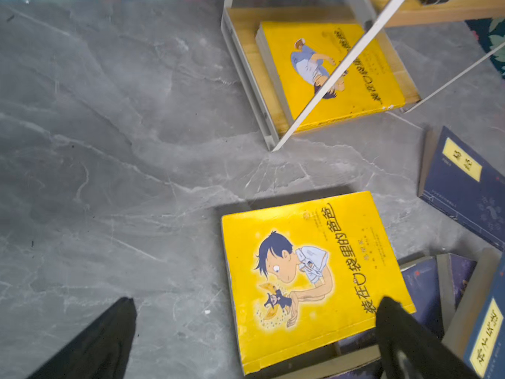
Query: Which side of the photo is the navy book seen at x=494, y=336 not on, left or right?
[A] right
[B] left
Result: [B]
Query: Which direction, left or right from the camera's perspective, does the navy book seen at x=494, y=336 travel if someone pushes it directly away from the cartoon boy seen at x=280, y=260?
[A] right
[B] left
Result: [A]
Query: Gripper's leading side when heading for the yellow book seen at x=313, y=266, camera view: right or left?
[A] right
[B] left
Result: [A]
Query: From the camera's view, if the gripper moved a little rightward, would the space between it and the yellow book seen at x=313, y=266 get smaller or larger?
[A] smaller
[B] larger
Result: [A]
